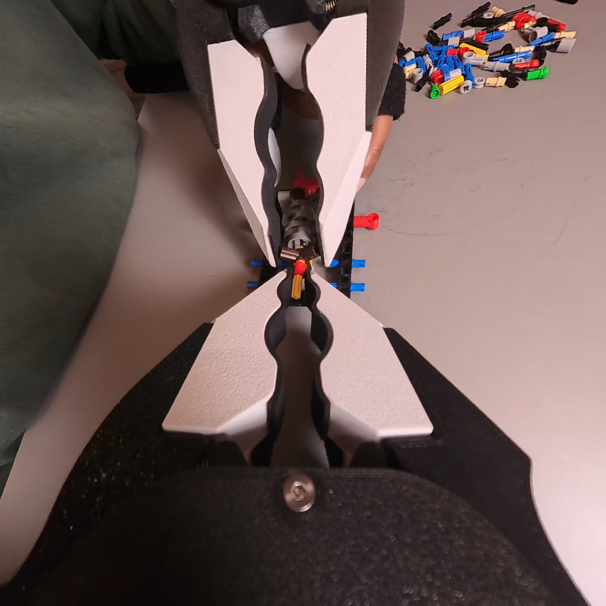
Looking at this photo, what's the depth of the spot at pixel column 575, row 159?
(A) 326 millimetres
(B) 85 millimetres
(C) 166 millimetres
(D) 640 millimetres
C
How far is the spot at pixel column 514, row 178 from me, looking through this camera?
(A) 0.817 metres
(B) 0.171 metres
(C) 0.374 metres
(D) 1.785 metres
B
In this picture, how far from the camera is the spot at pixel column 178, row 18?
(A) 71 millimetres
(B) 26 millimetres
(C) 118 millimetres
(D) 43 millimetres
C
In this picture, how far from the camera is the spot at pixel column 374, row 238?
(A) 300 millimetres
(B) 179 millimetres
B
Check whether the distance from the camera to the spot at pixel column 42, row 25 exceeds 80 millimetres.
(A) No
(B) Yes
B
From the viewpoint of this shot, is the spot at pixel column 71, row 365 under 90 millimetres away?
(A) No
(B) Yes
A
